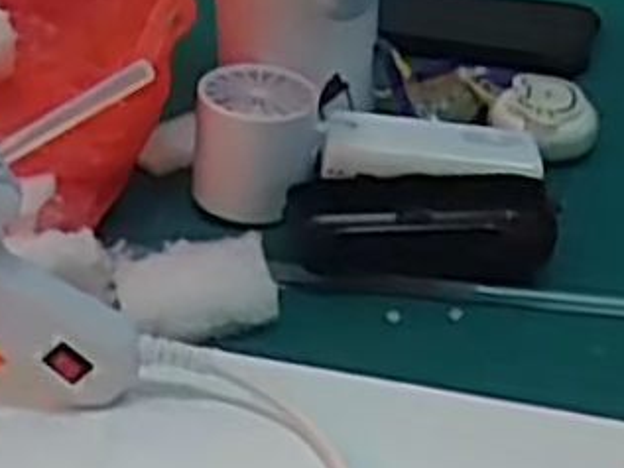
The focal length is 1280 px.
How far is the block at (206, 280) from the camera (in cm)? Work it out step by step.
Edge pixels: (119, 307), (271, 272)
Real span ≈ 6.1 cm
Apparent span = √((271 - 119)² + (307 - 272)²) = 156 px
Distance = focal length · real span / apparent span = 1280 · 6.1 / 156 = 50.1 cm
